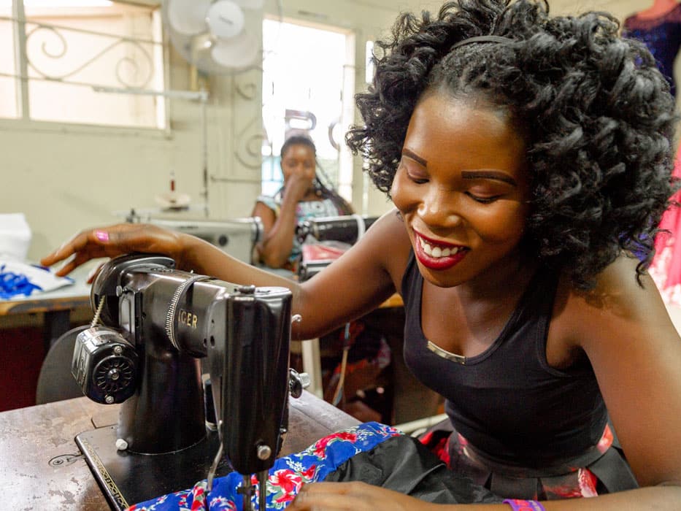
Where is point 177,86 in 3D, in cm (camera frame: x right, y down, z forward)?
(-98, -102, 320)

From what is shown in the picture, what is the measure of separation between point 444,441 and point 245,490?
607mm

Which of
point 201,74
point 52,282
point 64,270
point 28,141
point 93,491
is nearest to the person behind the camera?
point 93,491

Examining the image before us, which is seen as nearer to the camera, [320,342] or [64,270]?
[64,270]

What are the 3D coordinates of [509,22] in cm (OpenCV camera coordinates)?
(24, -34, 78)

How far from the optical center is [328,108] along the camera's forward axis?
12.5 ft

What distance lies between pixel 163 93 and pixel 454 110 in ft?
8.52

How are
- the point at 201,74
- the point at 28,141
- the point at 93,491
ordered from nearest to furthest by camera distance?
the point at 93,491, the point at 28,141, the point at 201,74

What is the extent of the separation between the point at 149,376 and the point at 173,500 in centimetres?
21

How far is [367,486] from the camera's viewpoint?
0.61 meters

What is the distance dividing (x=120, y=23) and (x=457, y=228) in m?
3.02

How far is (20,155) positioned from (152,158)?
0.69m

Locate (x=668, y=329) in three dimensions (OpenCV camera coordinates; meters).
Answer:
(0.45, 0.10, 0.75)

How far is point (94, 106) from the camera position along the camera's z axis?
9.87ft

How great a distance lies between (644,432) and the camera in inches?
27.6

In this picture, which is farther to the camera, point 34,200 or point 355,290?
point 34,200

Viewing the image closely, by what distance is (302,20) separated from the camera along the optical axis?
3.56 m

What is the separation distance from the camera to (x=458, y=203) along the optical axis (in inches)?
28.1

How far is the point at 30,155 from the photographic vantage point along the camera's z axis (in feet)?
8.99

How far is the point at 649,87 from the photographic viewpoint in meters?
0.71

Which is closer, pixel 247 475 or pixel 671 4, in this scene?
pixel 247 475

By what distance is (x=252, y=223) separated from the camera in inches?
89.6

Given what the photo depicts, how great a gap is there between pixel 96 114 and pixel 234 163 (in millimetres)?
859
